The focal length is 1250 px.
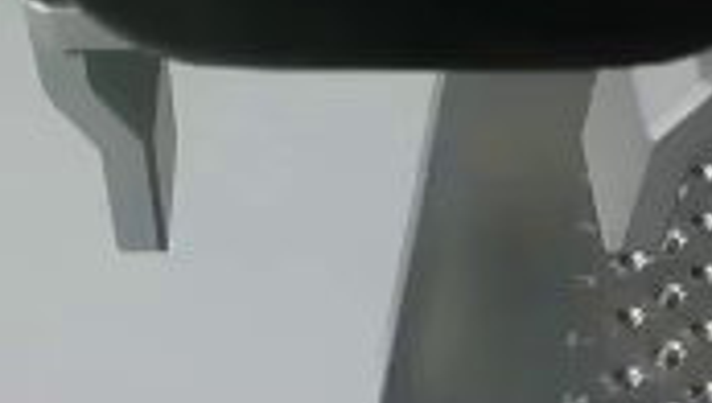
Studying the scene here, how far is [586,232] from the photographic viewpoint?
0.369 meters

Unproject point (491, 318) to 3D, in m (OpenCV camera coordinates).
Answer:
(0.037, 0.032, 0.347)

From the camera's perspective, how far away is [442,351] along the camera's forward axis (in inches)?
13.33

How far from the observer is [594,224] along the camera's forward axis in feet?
1.219

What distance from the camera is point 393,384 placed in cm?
33.1

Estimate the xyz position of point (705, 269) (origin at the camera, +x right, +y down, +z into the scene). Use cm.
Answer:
(10.0, 1.9, 36.3)

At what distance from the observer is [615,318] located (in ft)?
1.146

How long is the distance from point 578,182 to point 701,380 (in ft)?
0.239

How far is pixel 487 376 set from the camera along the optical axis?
1.096 ft

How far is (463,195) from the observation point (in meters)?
0.376

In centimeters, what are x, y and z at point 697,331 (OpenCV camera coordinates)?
(9.4, 3.6, 35.0)

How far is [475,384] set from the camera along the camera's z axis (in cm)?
33.2

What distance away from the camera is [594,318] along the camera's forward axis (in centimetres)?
34.9
